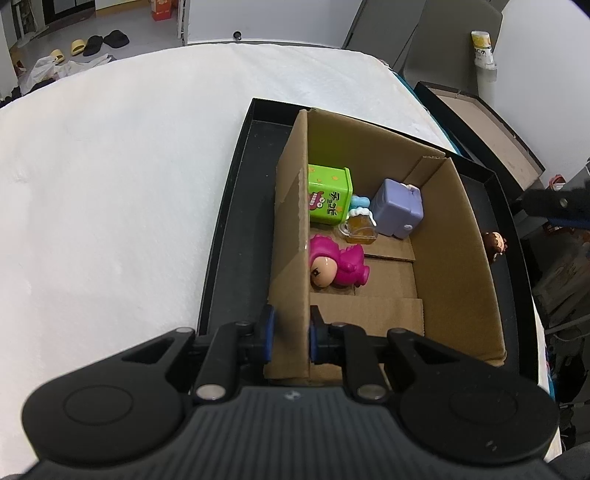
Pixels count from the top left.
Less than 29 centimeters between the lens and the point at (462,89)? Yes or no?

no

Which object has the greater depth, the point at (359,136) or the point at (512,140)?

the point at (512,140)

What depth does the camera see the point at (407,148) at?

22.6 centimeters

